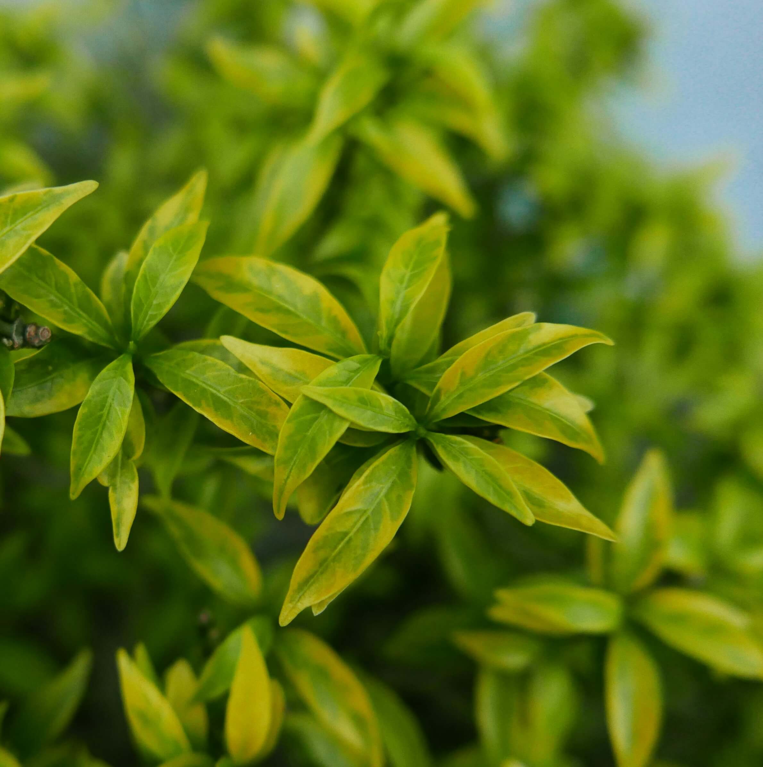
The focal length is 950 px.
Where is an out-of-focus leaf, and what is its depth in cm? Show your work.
Position in the image: (282, 303)
Edges: (203, 263), (364, 344)
Apparent size = √((364 - 203)² + (344 - 263)²) = 180 px
True size ≈ 3.8 cm
Depth = focal length · true size / apparent size = 950 · 3.8 / 180 = 20.1 cm
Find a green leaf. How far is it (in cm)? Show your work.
Position in the image: (505, 365)
Edges: (430, 400), (596, 331)
Apparent size = √((596 - 430)² + (400 - 331)²) = 180 px
True size ≈ 3.5 cm
Depth = focal length · true size / apparent size = 950 · 3.5 / 180 = 18.5 cm
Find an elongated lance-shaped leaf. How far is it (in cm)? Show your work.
Position in the image: (354, 531)
Edges: (281, 624), (415, 448)
Apparent size = √((415 - 281)² + (624 - 448)²) = 221 px
True size ≈ 4.1 cm
Depth = focal length · true size / apparent size = 950 · 4.1 / 221 = 17.6 cm
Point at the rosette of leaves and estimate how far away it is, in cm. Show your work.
Position in the image: (421, 413)
Edges: (222, 339), (612, 535)
Apparent size = √((612 - 222)² + (535 - 339)²) = 436 px
True size ≈ 8.7 cm
Depth = focal length · true size / apparent size = 950 · 8.7 / 436 = 19.0 cm
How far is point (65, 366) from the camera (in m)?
0.197
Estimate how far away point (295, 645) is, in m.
0.245
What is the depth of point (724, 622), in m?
0.264
